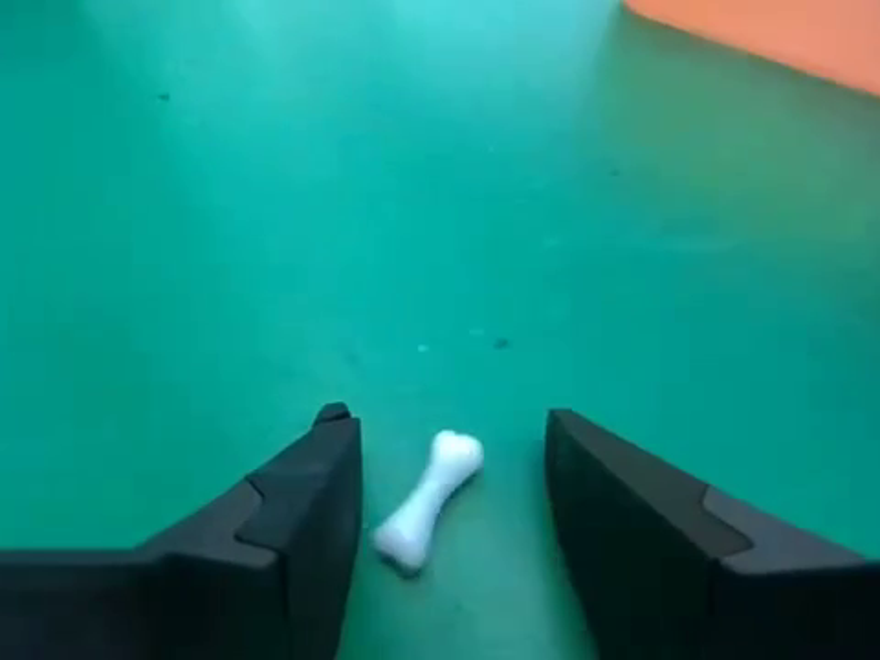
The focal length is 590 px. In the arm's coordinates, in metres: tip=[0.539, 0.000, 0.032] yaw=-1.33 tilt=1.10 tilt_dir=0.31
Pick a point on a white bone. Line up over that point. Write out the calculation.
White bone: at (431, 497)
Spot straight below the gripper: (459, 433)
Gap right in the image ≈ -0.005 m
Gap up in the image ≈ -0.013 m
Image right, in the arm's axes = (cos(yaw), sin(yaw)) = (cos(-1.33), sin(-1.33)) = (0.238, -0.971)
Image up, in the arm's axes = (-sin(yaw), cos(yaw)) = (0.971, 0.238)
Move = gap right · image right + gap up · image up = -0.005 · (0.238, -0.971) + (-0.013) · (0.971, 0.238) = (-0.014, 0.002) m
Goal = tip + move = (0.539, 0.000) + (-0.014, 0.002) = (0.525, 0.002) m
Length of the move = √((-0.014)² + 0.002²) = 0.014 m
Lined up before moving (within 0.02 m)? 0.014 < 0.02, so yes
